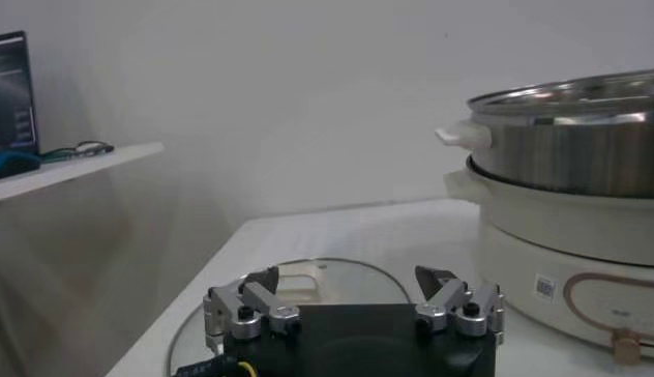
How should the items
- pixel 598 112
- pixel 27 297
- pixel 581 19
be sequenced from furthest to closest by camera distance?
pixel 27 297 > pixel 581 19 > pixel 598 112

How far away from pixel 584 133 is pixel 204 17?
0.692m

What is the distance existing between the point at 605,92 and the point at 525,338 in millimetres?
331

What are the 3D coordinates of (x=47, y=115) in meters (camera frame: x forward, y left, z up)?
(0.788, 0.649, 0.169)

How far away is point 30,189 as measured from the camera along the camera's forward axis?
420 mm

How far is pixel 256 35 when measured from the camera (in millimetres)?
687

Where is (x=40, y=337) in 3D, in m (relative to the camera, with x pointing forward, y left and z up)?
(0.971, 0.823, -0.427)

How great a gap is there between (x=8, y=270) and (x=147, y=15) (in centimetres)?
79.0

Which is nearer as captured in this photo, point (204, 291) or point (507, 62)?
point (204, 291)

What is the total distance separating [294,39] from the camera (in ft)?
2.228

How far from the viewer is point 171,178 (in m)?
0.793

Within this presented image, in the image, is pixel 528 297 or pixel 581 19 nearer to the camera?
pixel 528 297

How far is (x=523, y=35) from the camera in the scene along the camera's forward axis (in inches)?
24.69

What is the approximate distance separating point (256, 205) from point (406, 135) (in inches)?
14.52

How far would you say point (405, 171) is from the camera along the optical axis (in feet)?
2.375

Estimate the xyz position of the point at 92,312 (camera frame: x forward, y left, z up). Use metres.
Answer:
(0.927, 0.645, -0.340)

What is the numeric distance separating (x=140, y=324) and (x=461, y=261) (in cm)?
87.0

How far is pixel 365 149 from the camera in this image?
722 millimetres

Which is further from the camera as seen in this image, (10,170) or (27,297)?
(27,297)

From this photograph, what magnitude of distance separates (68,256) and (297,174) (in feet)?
2.160

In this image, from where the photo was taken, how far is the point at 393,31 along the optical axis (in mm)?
653

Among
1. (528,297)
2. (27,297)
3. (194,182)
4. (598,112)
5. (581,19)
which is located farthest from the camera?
(27,297)

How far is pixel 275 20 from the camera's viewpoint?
67.4cm
